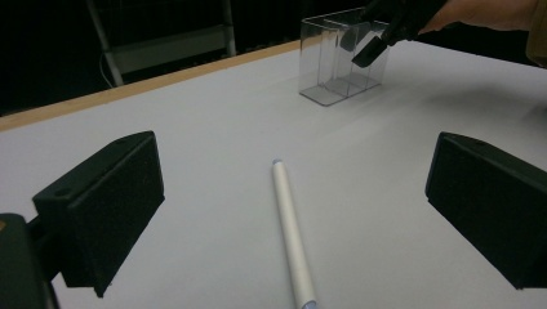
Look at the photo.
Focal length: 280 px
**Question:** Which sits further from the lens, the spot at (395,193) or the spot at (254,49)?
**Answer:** The spot at (254,49)

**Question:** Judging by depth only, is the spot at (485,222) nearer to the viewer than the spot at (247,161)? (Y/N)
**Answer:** Y

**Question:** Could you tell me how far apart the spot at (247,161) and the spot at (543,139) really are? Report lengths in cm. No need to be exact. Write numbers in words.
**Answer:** Thirty-three centimetres

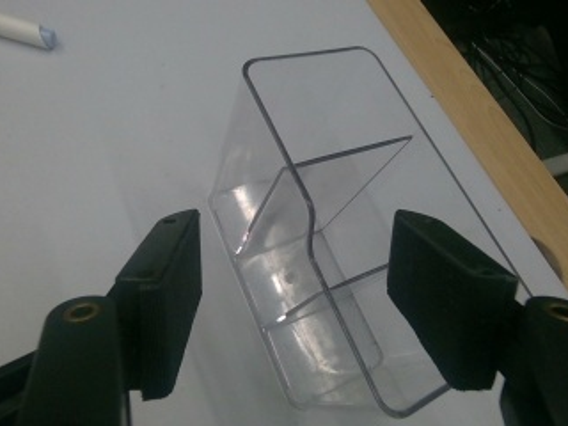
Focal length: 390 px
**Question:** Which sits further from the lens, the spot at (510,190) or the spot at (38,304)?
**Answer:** The spot at (510,190)

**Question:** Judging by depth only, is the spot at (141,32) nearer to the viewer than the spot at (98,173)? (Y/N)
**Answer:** N

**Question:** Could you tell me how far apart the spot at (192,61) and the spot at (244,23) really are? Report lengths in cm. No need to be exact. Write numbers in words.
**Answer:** Six centimetres

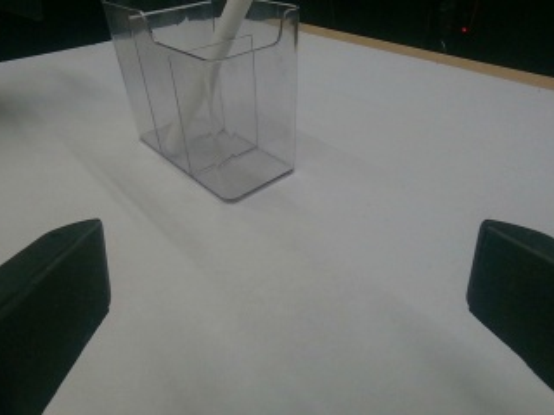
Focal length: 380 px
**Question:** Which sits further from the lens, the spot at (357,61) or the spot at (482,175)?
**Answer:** The spot at (357,61)

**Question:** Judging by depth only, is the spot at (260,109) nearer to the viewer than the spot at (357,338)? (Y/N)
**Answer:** N

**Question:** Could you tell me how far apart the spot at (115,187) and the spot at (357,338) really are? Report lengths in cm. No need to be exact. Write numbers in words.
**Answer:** Eighteen centimetres

